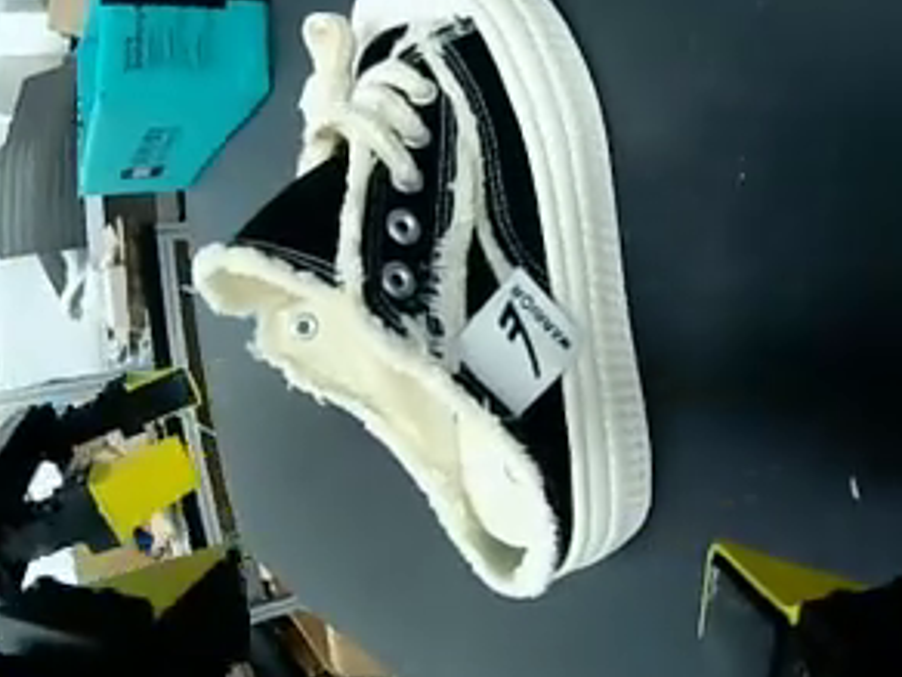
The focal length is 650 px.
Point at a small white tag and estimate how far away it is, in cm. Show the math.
Position in the image: (517, 338)
Edge pixels: (478, 383), (557, 304)
Apparent size = √((557 − 478)² + (383 − 304)²) = 112 px
Physical size ≈ 3.7 cm
Depth = focal length × physical size ÷ apparent size = 650 × 3.7 ÷ 112 = 21.5 cm
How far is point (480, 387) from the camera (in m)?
0.208
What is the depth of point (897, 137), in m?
0.142
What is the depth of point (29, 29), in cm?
262.7
